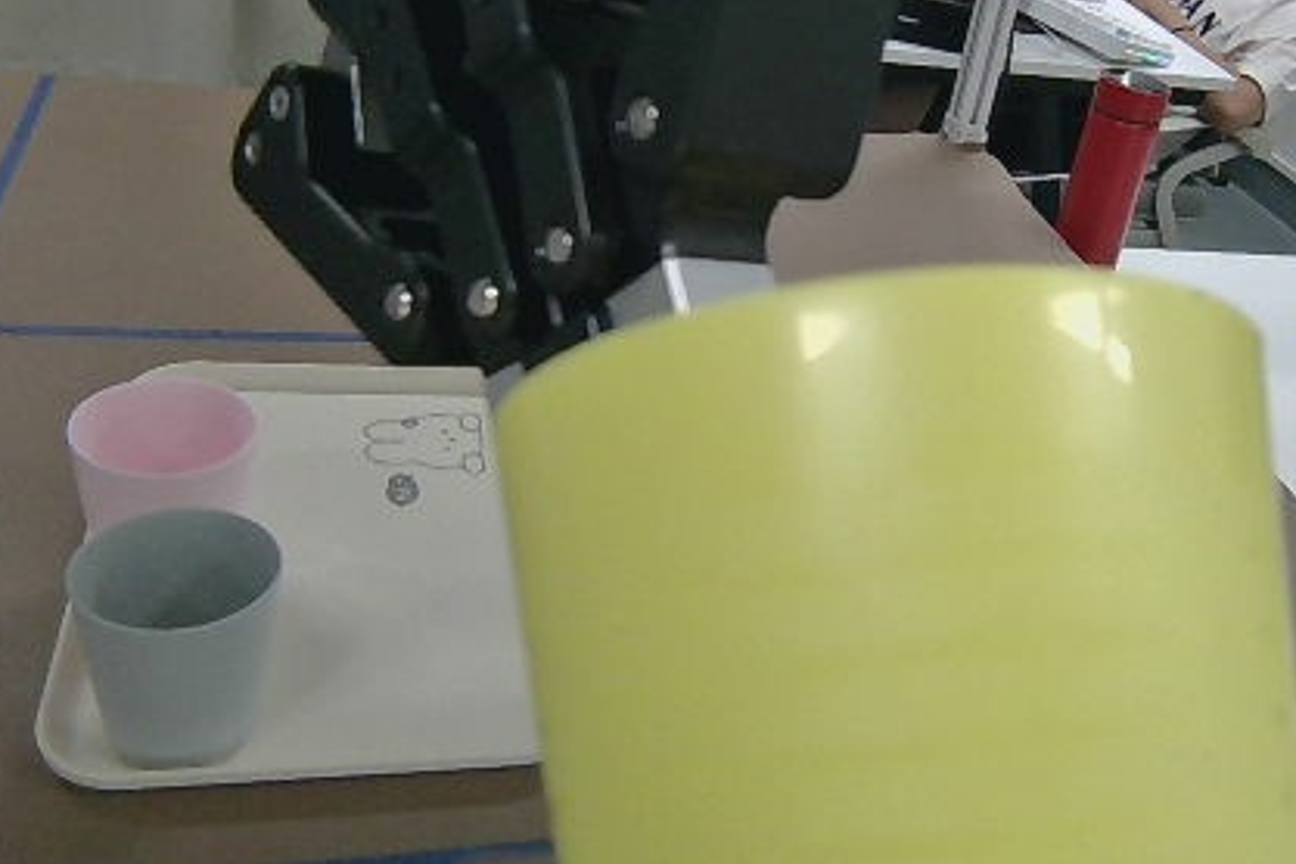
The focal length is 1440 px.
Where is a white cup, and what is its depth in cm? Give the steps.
Location: (175, 592)
Edge pixels: (174, 511), (174, 766)
Size in the image = 766 - 511 = 255 px
Real size ≈ 10.2 cm
Depth = focal length × real size / size in the image = 1440 × 10.2 / 255 = 57.6 cm
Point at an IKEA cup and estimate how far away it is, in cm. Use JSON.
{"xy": [899, 560], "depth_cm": 11.5}
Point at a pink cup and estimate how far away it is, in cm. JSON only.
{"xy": [160, 439], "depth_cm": 65.8}
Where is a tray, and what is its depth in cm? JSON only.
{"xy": [396, 663], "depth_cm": 65.4}
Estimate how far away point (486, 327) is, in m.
0.19
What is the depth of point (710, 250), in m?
0.17
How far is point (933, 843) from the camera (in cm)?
11.5
